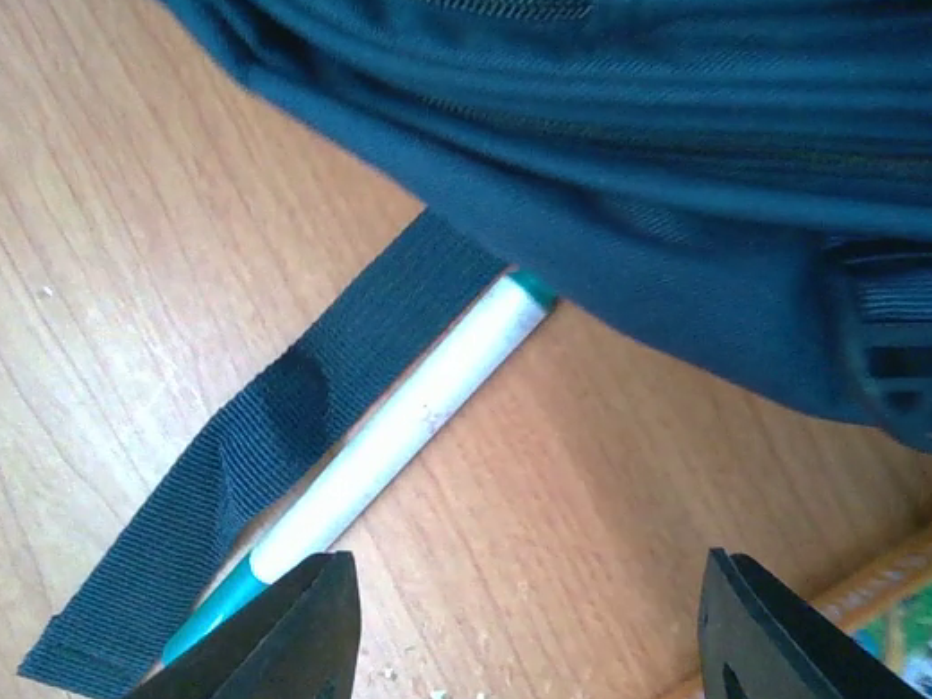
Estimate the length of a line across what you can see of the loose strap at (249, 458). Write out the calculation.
Actual size ~ 2.4 cm
Edges: (209, 422), (286, 491)
Apparent size = sqrt((286 - 209)**2 + (491 - 422)**2) = 103 px
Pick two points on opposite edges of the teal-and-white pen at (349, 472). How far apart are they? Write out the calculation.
Actual size ~ 1.3 cm
Edges: (334, 458), (376, 497)
Apparent size = sqrt((376 - 334)**2 + (497 - 458)**2) = 57 px
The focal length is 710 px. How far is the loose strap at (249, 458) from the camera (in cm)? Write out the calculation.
Depth = focal length * actual size / apparent size = 710 * 2.4 / 103 = 16.5 cm
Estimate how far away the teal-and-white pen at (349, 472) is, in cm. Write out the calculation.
Depth = focal length * actual size / apparent size = 710 * 1.3 / 57 = 16.2 cm
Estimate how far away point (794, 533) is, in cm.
15.6
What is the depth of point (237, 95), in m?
0.171
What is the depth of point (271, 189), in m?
0.169
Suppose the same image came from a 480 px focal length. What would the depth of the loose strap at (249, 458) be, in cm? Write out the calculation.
Depth = focal length * actual size / apparent size = 480 * 2.4 / 103 = 11.2 cm
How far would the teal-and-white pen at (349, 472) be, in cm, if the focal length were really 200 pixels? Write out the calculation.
Depth = focal length * actual size / apparent size = 200 * 1.3 / 57 = 4.6 cm
